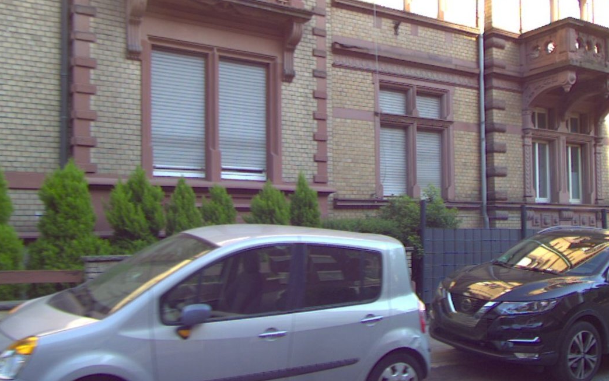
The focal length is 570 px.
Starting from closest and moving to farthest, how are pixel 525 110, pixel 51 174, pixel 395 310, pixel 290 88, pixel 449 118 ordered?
pixel 395 310
pixel 51 174
pixel 290 88
pixel 449 118
pixel 525 110

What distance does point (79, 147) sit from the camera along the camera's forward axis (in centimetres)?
872

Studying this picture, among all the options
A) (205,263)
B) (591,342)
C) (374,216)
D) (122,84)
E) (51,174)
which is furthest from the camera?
(374,216)

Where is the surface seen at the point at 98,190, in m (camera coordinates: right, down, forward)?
(-3.18, 0.01, 8.84)

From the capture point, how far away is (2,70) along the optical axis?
27.9 feet

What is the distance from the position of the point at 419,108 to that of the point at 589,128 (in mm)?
5515

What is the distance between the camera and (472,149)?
43.9 feet

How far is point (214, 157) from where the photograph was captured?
9826mm

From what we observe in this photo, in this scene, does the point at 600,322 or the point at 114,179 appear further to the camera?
the point at 114,179

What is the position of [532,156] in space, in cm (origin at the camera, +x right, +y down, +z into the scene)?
(571, -81, 1451)

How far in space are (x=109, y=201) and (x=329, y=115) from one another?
492 centimetres

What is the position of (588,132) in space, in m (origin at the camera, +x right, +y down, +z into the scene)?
(7.45, -1.46, 15.22)

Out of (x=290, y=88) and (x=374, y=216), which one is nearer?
(x=374, y=216)

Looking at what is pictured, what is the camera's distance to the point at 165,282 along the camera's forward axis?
3.99 meters

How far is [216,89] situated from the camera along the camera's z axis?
33.4 ft

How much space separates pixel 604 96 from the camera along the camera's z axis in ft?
49.3

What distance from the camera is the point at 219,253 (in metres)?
4.27

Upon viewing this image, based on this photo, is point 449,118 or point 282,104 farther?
point 449,118

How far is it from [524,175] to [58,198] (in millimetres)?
10587

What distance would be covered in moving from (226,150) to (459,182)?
18.9 ft

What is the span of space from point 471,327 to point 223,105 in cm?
588

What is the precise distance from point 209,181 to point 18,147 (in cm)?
289

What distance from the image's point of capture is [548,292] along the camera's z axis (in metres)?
5.90
